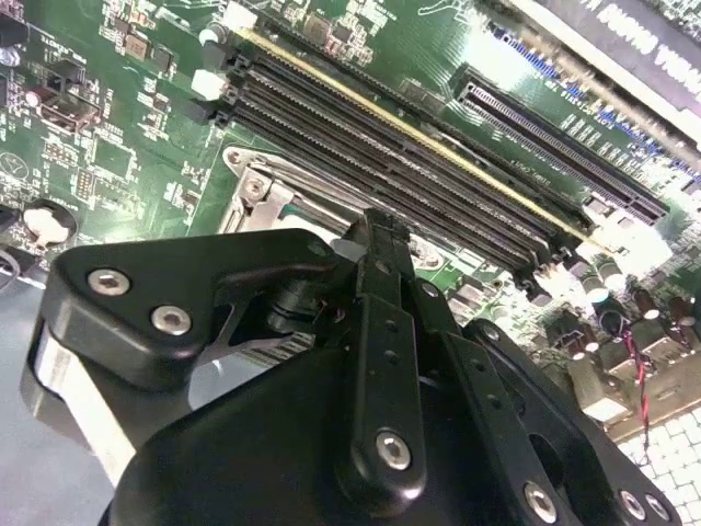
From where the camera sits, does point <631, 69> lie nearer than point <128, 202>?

yes

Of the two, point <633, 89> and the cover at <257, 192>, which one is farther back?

The cover at <257, 192>, by depth.

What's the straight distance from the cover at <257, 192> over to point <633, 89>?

Close to 12.9 centimeters.

